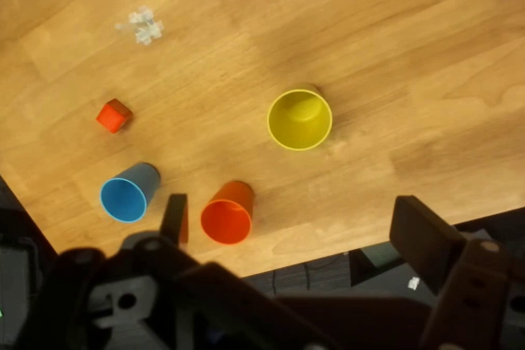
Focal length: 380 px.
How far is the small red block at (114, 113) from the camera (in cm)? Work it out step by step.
Physical size ≈ 4.5 cm
Endpoints: (104, 126), (123, 105)
Size in pixels = √((123 − 104)² + (126 − 105)²) = 28 px
Distance from the camera = focal length × physical size ÷ size in pixels = 380 × 4.5 ÷ 28 = 61.1 cm
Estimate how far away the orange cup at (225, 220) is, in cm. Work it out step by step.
Physical size ≈ 9.3 cm
Endpoints: (223, 243), (229, 182)
Size in pixels = √((229 − 223)² + (243 − 182)²) = 61 px
Distance from the camera = focal length × physical size ÷ size in pixels = 380 × 9.3 ÷ 61 = 57.9 cm
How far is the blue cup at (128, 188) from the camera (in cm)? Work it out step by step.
Physical size ≈ 10.0 cm
Endpoints: (113, 218), (143, 162)
Size in pixels = √((143 − 113)² + (218 − 162)²) = 64 px
Distance from the camera = focal length × physical size ÷ size in pixels = 380 × 10.0 ÷ 64 = 59.4 cm
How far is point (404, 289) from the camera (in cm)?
90.1
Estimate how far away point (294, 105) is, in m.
0.538
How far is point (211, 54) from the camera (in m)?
0.540
